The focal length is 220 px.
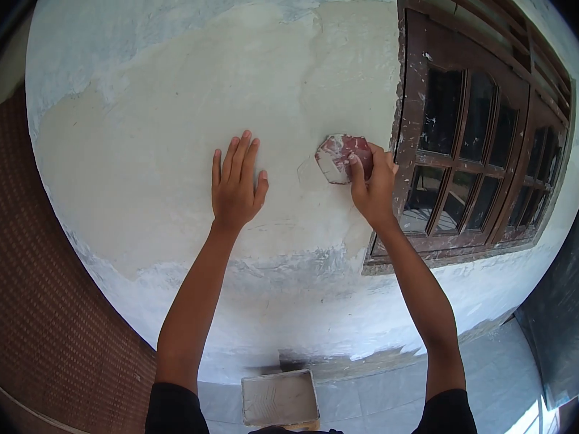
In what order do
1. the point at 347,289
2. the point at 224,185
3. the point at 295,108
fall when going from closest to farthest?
the point at 295,108 < the point at 224,185 < the point at 347,289

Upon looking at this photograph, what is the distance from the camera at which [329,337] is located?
765 mm

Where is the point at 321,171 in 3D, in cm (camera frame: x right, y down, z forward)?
(5.8, -8.3, 39.3)

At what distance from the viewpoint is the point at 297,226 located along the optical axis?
1.510ft

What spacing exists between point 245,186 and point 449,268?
0.669 m

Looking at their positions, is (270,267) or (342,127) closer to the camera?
(342,127)

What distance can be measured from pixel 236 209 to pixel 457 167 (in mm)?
532

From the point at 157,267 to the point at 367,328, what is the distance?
76.5 centimetres

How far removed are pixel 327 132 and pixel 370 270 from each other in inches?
15.32

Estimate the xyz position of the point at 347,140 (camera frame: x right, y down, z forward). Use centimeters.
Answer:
(9.5, -12.5, 33.8)

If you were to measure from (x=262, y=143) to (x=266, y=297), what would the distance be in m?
0.412

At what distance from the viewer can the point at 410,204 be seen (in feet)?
11.791

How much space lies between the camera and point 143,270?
522 millimetres

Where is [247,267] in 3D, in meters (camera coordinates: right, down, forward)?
(-0.101, 0.123, 0.520)

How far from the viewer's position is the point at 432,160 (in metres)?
0.419

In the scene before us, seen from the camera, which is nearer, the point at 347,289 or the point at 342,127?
the point at 342,127

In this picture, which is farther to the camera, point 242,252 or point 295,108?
point 242,252

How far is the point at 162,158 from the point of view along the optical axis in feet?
1.184

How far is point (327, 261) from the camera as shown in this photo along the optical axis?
515mm

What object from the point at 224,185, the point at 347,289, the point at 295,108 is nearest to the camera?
the point at 295,108

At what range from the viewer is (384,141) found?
1.178 ft

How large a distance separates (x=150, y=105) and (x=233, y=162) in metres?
0.193

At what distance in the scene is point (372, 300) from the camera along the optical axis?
62.9cm
